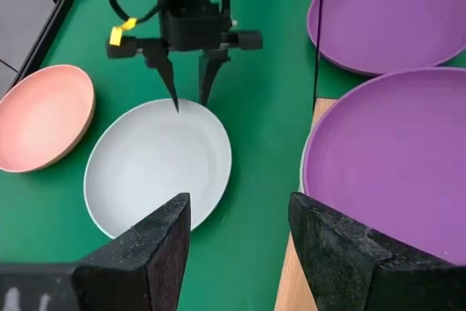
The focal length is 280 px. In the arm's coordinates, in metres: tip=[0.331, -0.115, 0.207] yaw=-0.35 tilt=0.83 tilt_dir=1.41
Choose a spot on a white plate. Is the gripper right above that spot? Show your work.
White plate: pixel (159, 157)
Spot straight below the gripper: (267, 267)
Gap right in the picture ≈ -0.129 m
Gap up in the picture ≈ 0.138 m
Picture right, in the arm's axes = (cos(yaw), sin(yaw)) = (cos(-0.35), sin(-0.35)) = (0.939, -0.343)
Picture up, in the arm's axes = (-sin(yaw), cos(yaw)) = (0.343, 0.939)
Move = gap right × picture right + gap up × picture up = -0.129 × (0.939, -0.343) + 0.138 × (0.343, 0.939) = (-0.074, 0.174) m
Target = tip + move = (0.331, -0.115) + (-0.074, 0.174) = (0.257, 0.059) m
Length of the move = √((-0.074)² + 0.174²) = 0.189 m
Lined up (within 0.02 m)? 0.189 ≥ 0.02, so no
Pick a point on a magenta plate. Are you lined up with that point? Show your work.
Magenta plate: pixel (385, 36)
Spot straight below the gripper: (267, 267)
Gap right in the picture ≈ 0.175 m
Gap up in the picture ≈ 0.276 m
Picture right, in the arm's axes = (cos(yaw), sin(yaw)) = (cos(-0.35), sin(-0.35)) = (0.939, -0.343)
Picture up, in the arm's axes = (-sin(yaw), cos(yaw)) = (0.343, 0.939)
Move = gap right × picture right + gap up × picture up = 0.175 × (0.939, -0.343) + 0.276 × (0.343, 0.939) = (0.259, 0.199) m
Target = tip + move = (0.331, -0.115) + (0.259, 0.199) = (0.590, 0.084) m
Length of the move = √(0.259² + 0.199²) = 0.327 m
Lined up (within 0.02 m)? 0.327 ≥ 0.02, so no
